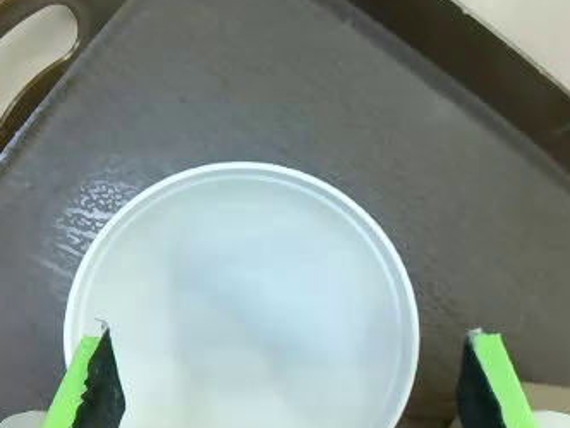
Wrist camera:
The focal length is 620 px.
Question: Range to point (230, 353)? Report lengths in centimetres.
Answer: 22.6 centimetres

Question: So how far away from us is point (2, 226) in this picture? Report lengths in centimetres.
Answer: 23.7 centimetres

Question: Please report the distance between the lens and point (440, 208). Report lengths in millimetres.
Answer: 262 millimetres

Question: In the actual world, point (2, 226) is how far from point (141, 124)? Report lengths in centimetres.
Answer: 7.1 centimetres

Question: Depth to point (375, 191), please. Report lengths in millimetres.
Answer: 259 millimetres

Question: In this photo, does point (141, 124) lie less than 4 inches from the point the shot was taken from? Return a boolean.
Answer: false

